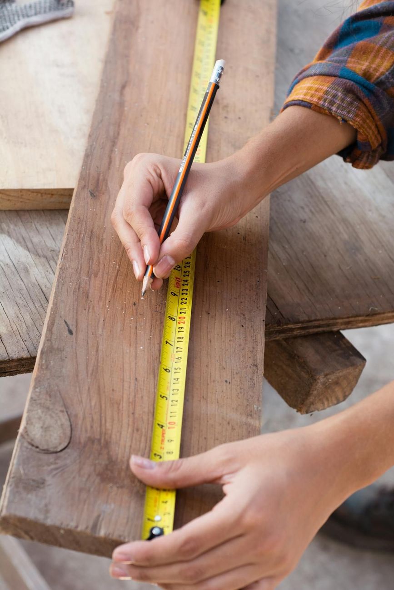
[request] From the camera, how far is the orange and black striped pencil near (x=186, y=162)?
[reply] 0.657 metres.
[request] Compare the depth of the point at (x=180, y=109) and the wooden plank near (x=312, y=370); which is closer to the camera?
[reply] The wooden plank near (x=312, y=370).
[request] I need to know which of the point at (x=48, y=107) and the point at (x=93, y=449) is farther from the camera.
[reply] The point at (x=48, y=107).
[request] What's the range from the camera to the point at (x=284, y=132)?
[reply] 0.711 metres.
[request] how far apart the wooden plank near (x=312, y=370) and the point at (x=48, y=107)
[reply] 0.343 metres.
